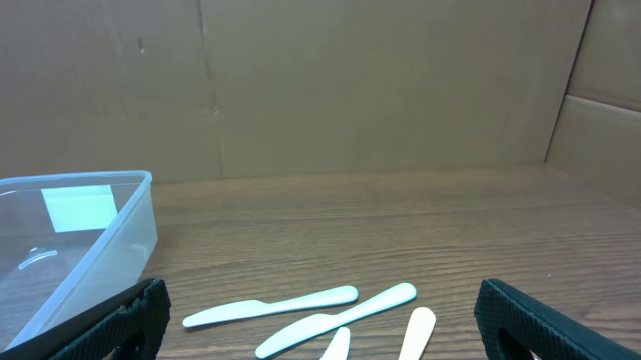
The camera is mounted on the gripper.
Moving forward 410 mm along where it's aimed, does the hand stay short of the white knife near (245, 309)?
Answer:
No.
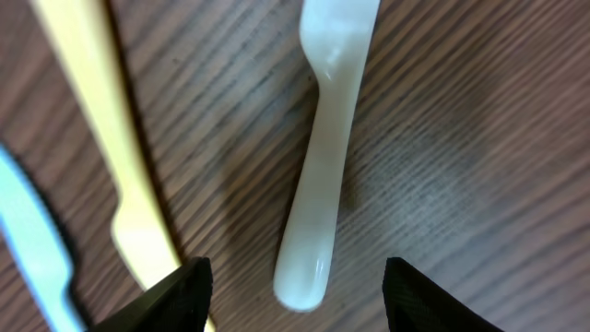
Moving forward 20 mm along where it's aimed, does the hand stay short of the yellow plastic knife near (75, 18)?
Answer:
Yes.
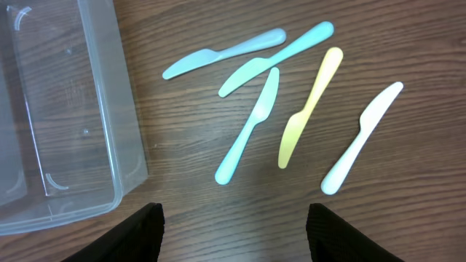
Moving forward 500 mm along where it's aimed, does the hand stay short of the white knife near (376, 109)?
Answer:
No.
